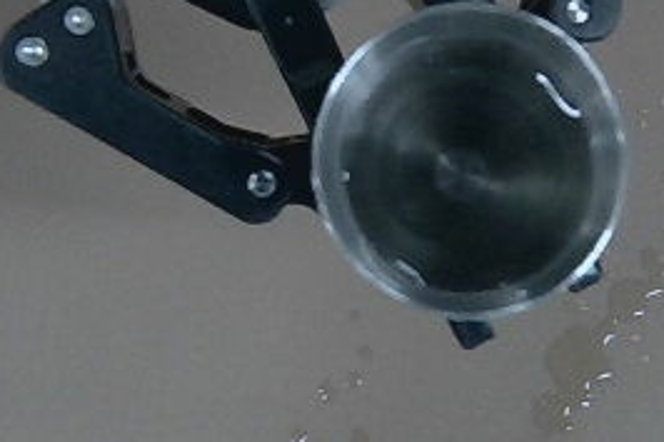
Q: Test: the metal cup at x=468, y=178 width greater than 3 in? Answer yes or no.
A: No.
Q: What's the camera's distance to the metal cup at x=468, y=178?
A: 0.18 m.
